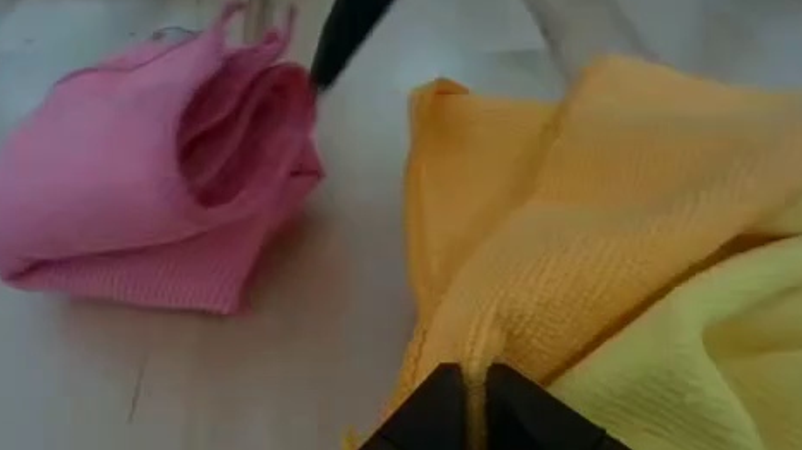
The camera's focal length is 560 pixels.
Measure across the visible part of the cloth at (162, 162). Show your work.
Physical size ~ 7.3 cm
Edge pixels: (52, 92), (272, 233)
Apparent size = sqrt((272 - 52)**2 + (233 - 92)**2) = 261 px
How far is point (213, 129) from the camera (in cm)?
14.9
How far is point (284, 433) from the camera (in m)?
0.137
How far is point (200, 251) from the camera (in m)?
0.155
